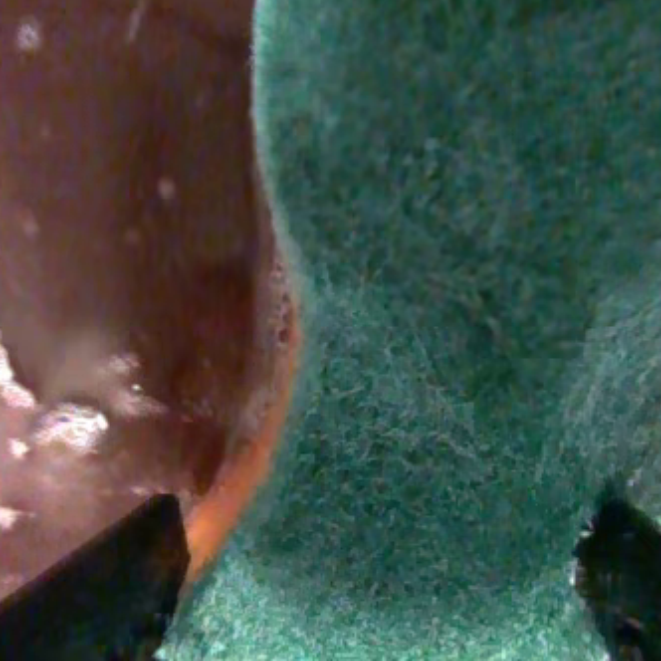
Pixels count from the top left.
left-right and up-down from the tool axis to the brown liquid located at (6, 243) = Left: 5.0 cm, up: 4.2 cm.
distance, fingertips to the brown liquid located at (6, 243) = 6.6 cm.
